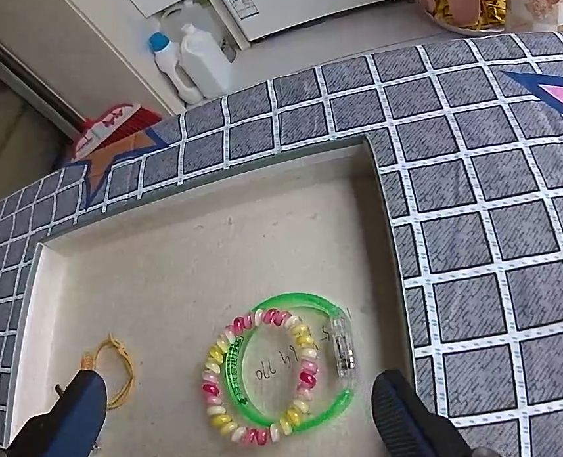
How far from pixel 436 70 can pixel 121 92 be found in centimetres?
106.8

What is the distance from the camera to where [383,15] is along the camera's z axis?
3.906ft

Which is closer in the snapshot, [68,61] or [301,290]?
[301,290]

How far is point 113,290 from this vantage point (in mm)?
295

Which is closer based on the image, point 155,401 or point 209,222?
point 155,401

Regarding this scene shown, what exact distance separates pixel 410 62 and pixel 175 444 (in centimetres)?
32.1

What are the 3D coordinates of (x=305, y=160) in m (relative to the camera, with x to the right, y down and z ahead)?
(0.015, -0.043, 0.252)

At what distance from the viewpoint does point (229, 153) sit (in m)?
0.318

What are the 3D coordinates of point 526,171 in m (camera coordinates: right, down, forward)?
(0.155, -0.040, 0.220)

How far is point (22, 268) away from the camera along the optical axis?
372 mm

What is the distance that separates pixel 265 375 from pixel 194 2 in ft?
4.420

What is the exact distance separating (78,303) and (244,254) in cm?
15.9

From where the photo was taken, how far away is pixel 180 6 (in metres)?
1.215

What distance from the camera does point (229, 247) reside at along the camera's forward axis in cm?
27.3

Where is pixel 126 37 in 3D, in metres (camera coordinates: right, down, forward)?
(-0.452, -0.596, 1.075)

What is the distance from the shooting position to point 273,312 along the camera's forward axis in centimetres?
21.2

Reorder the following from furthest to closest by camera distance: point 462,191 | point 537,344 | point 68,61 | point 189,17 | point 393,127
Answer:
point 189,17, point 68,61, point 393,127, point 462,191, point 537,344

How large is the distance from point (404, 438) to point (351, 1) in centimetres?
138.1

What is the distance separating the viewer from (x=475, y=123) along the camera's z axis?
249mm

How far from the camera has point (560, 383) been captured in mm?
160

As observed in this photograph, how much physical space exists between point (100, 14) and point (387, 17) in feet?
2.911

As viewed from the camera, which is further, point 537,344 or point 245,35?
point 245,35

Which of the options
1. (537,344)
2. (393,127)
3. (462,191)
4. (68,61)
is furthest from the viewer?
(68,61)
